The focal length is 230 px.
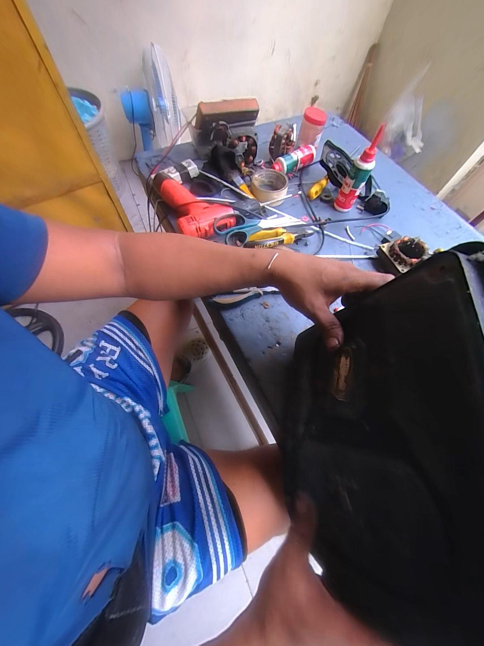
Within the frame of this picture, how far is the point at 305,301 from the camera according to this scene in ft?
0.901

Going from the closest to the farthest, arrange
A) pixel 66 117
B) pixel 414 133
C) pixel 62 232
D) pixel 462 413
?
1. pixel 462 413
2. pixel 62 232
3. pixel 66 117
4. pixel 414 133

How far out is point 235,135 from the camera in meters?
0.557

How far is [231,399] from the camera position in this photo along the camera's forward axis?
41.19 inches

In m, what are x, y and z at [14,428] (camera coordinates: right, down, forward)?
(-0.206, 0.095, 0.212)

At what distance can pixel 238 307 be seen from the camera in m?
0.433

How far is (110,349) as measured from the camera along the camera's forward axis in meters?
0.481

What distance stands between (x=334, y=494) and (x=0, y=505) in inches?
10.87

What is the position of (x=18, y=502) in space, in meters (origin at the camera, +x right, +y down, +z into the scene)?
(-0.180, 0.144, 0.189)

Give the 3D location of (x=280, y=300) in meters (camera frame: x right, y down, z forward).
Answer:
(0.074, -0.044, 0.447)

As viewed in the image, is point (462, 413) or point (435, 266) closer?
point (462, 413)

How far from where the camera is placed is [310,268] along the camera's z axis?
27.1 cm

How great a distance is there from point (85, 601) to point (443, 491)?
404mm

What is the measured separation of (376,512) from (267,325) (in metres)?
0.291

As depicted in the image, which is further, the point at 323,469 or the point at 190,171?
the point at 190,171

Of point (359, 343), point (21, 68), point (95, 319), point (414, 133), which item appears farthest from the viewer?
point (414, 133)

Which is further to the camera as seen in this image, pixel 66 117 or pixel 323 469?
pixel 66 117

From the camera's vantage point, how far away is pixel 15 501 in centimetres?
18.7

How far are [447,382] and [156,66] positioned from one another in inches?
80.29

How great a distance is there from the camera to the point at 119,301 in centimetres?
109.1

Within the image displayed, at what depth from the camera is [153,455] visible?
1.329ft

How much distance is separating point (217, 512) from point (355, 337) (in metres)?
0.358

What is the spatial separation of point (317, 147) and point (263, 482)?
81.4cm
